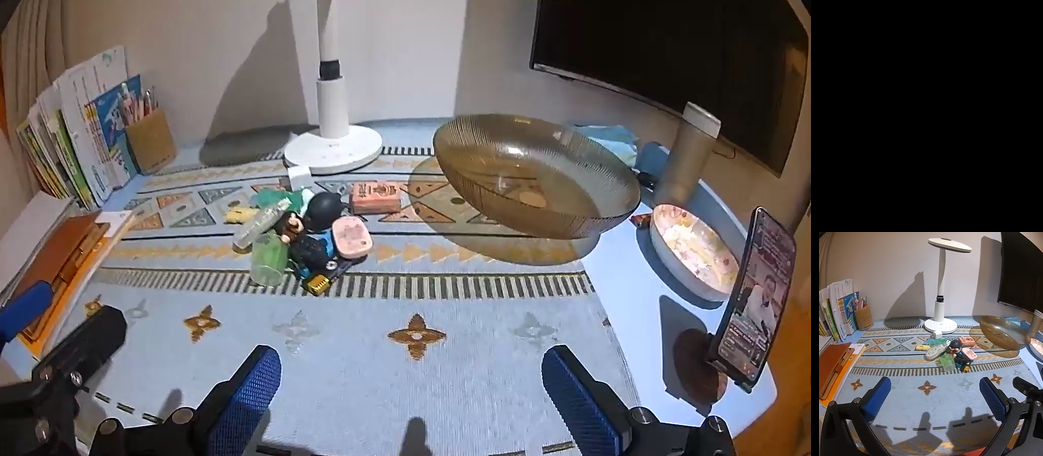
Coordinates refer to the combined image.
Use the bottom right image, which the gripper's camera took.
Tell me the distance from the viewpoint to the bench at <904, 387>.
A) 154 mm B) 238 mm
B)
Tell me the distance from the viewpoint to the pen holder at <864, 318>.
A) 211 mm B) 99 mm C) 450 mm D) 46 mm
C)
I want to know how far the surface at <919, 401> is from the camera.
A) 124 mm B) 74 mm C) 44 mm D) 209 mm
D)
Need to know the nearer one: the surface at <946, 367> or the surface at <879, 311>.
A) the surface at <879, 311> B) the surface at <946, 367>
B)
Could you figure out which of the surface at <918, 316> and the surface at <963, 277> is farther away?
A) the surface at <918, 316> B) the surface at <963, 277>
A)
camera to the surface at <893, 304> distance pls
A) 522 mm B) 346 mm
A)
